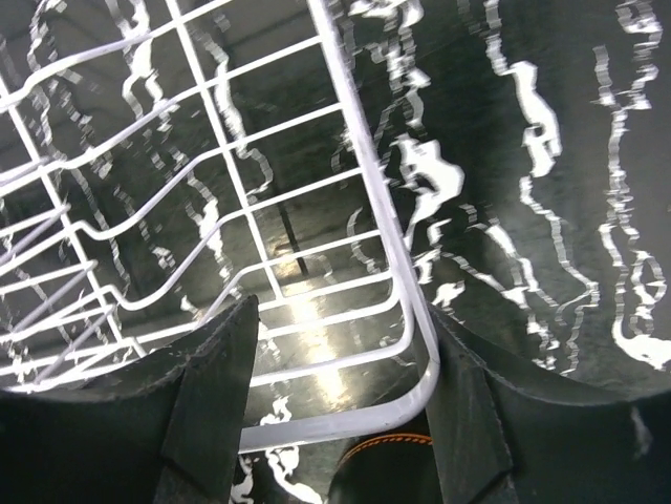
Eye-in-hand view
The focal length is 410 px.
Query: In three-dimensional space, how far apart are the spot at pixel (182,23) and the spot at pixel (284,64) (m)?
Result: 0.059 metres
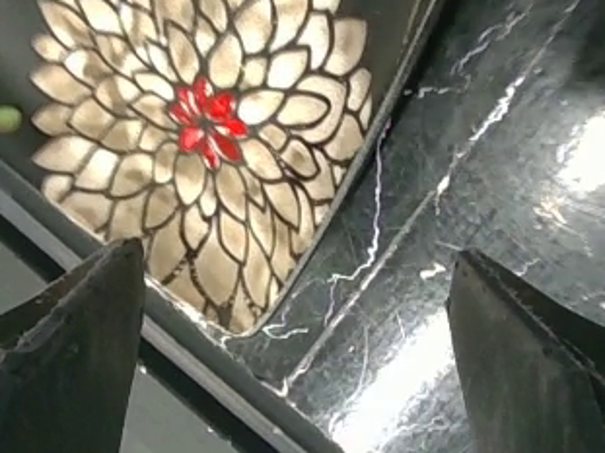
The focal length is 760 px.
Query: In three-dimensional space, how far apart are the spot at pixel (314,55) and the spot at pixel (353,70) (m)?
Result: 0.012 metres
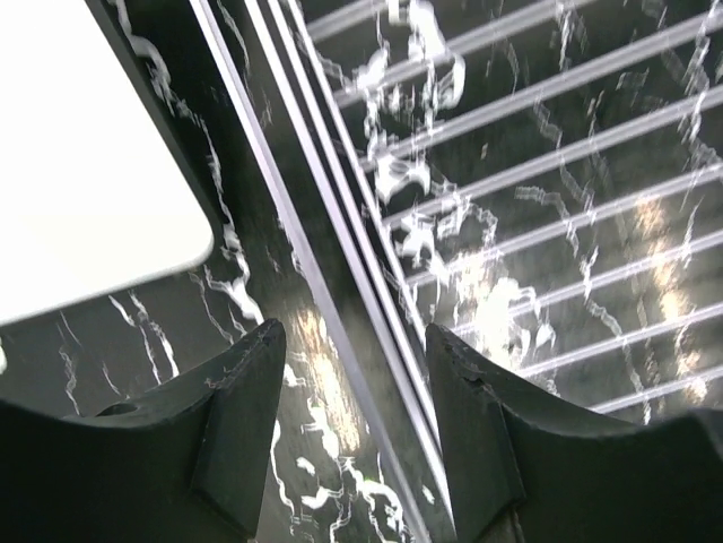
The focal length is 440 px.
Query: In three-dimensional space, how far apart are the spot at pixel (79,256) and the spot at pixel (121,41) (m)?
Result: 0.102 metres
